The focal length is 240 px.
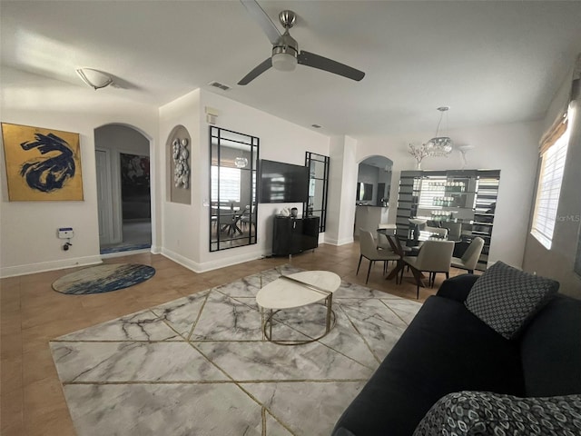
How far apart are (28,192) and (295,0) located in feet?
14.0

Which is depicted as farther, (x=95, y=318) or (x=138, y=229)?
(x=138, y=229)

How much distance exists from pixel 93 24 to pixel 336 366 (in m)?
3.69

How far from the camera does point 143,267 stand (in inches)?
153

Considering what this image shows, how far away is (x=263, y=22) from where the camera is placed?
167cm

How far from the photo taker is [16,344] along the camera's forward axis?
1979mm

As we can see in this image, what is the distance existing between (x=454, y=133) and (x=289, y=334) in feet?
17.1

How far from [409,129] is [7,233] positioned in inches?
278

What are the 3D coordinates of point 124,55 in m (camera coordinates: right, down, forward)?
(-1.89, -1.84, 2.69)

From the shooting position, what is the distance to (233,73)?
3.00 m

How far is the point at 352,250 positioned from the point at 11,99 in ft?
20.6

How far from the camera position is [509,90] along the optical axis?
3064mm

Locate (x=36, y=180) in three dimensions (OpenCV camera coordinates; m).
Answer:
(-3.64, -0.54, 3.39)

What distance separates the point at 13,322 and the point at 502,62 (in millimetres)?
5531

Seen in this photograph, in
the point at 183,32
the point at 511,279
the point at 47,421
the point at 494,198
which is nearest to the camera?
the point at 47,421

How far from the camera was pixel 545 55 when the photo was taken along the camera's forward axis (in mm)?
2314

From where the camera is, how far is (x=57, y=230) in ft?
11.9

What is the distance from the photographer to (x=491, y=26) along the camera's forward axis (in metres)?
1.97

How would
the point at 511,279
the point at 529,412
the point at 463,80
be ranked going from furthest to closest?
the point at 463,80, the point at 511,279, the point at 529,412

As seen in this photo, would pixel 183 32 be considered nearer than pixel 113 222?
Yes

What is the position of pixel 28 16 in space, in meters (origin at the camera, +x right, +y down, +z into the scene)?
(-2.34, -1.80, 2.11)

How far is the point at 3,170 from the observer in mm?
3176
